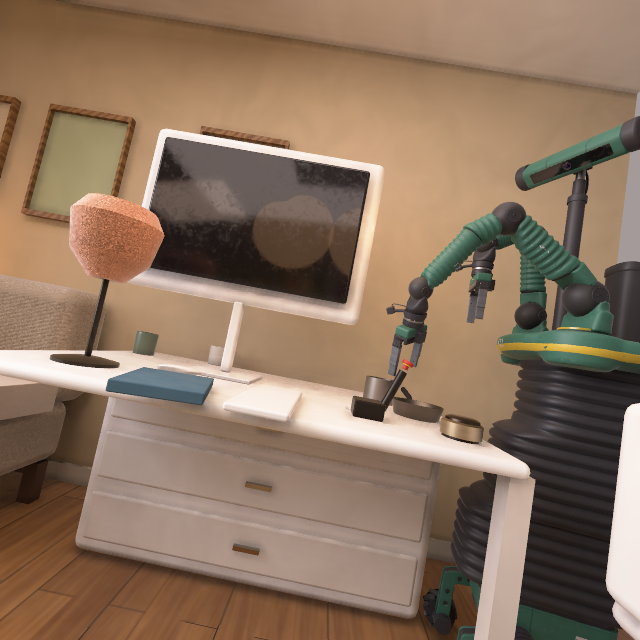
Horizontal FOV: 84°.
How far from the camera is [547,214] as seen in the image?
6.424 feet

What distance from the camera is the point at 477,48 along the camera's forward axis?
1.921 meters

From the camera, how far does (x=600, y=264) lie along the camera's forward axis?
192.8 cm

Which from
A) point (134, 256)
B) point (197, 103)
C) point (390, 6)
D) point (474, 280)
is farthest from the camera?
point (197, 103)

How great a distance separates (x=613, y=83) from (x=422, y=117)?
42.15 inches

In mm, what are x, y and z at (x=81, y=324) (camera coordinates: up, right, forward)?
(-22, -1144, 1691)

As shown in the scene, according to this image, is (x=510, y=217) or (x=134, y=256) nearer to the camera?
(x=510, y=217)

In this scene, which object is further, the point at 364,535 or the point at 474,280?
the point at 364,535

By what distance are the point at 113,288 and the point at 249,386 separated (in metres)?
1.238

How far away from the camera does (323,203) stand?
1.380m

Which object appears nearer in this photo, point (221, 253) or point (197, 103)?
point (221, 253)

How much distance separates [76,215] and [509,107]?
2245 millimetres

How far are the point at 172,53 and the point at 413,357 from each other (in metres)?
2.265

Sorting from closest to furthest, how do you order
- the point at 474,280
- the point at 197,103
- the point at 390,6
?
the point at 474,280
the point at 390,6
the point at 197,103

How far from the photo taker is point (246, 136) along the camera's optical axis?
1.988 meters

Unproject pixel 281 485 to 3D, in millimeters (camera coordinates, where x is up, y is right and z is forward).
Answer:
(-630, -147, 1342)

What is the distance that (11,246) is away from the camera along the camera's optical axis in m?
1.996

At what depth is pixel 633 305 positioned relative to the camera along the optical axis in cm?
109.1

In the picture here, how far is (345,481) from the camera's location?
1340 millimetres

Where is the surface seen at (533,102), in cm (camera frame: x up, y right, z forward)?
(124.5, 122.3, 201.8)

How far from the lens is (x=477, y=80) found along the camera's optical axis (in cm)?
203.6

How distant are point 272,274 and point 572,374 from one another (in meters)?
1.031

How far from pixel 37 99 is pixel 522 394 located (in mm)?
2947
